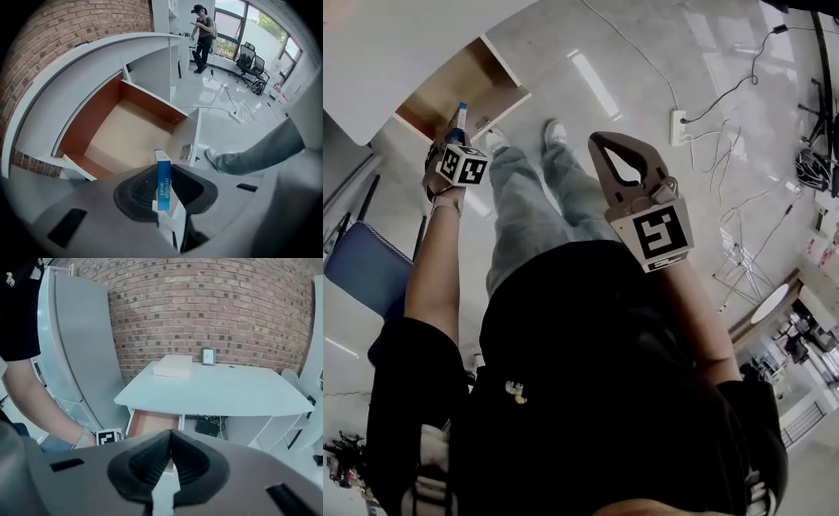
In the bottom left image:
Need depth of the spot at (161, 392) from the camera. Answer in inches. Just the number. 20.2
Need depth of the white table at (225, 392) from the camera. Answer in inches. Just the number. 18.2
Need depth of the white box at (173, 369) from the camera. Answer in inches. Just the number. 24.2
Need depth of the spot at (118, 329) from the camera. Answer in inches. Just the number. 33.7
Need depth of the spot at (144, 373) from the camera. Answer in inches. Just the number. 29.0
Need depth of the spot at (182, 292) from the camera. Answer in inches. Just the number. 22.7
